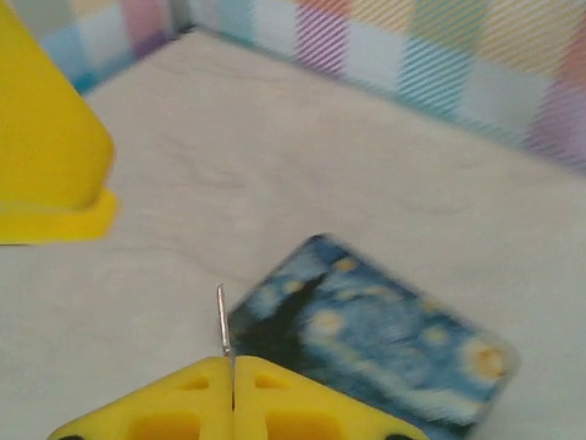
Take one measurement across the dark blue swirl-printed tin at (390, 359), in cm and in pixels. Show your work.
Physical size: about 17.7 cm
Edges: (262, 280), (484, 417)
Size in pixels = sqrt((484 - 262)^2 + (417 - 280)^2) = 261 px
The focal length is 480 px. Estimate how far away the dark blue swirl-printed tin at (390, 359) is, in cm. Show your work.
Depth = focal length * physical size / size in pixels = 480 * 17.7 / 261 = 32.6 cm
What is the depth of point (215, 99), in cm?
69.7
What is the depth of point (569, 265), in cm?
45.2
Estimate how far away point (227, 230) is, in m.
0.53
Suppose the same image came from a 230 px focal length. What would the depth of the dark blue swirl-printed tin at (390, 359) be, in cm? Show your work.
Depth = focal length * physical size / size in pixels = 230 * 17.7 / 261 = 15.6 cm
